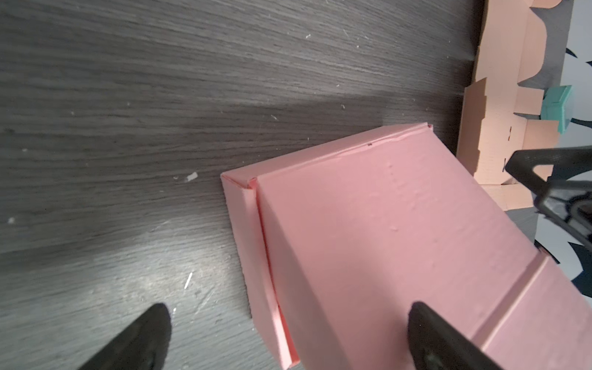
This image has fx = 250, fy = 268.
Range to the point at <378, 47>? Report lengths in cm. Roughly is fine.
20

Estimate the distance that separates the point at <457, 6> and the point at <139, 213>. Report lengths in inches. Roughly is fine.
13

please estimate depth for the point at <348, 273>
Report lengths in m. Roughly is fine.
0.10

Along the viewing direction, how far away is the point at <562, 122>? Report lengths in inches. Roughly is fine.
17

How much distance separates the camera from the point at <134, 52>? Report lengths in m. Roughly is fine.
0.11

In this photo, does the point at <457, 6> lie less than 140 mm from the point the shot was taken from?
No

